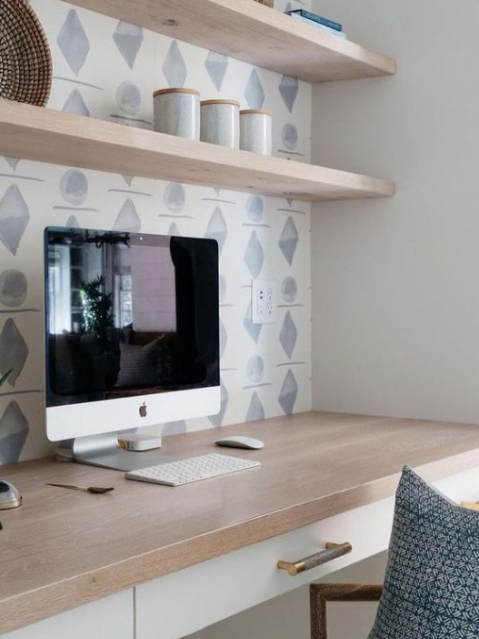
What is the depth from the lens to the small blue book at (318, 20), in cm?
237.1
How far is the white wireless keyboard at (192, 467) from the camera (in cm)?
169.6
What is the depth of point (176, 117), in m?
1.94
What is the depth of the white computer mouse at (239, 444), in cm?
199.5
